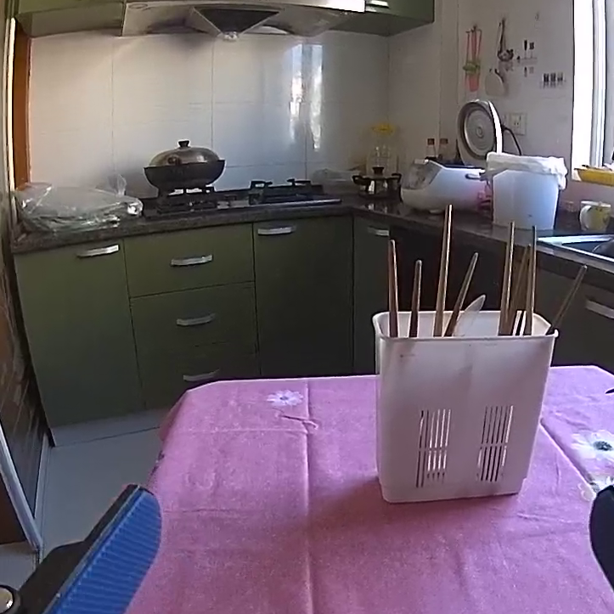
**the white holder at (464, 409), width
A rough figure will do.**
The white holder at (464, 409) is roughly 14 cm across.

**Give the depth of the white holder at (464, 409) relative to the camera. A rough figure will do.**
The white holder at (464, 409) has a depth from the camera of 41 cm.

